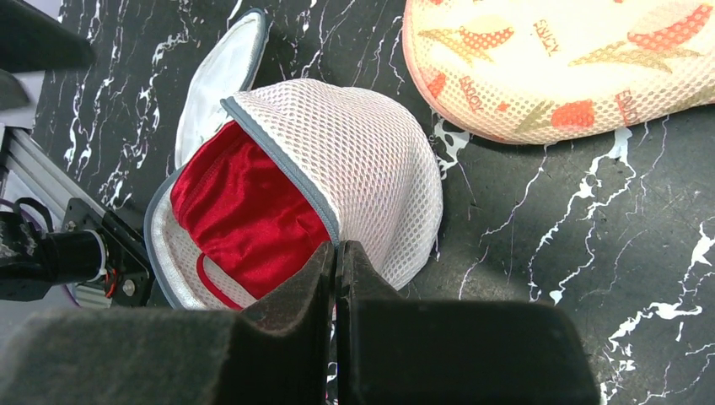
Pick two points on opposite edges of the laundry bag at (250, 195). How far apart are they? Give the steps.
Physical size ~ 19.9 cm
Edge pixels: (148, 209), (438, 172)
Size in pixels = sqrt((438 - 148)**2 + (209 - 172)**2) = 292 px
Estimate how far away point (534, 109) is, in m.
0.20
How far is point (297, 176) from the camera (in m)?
0.15
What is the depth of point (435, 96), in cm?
22.4
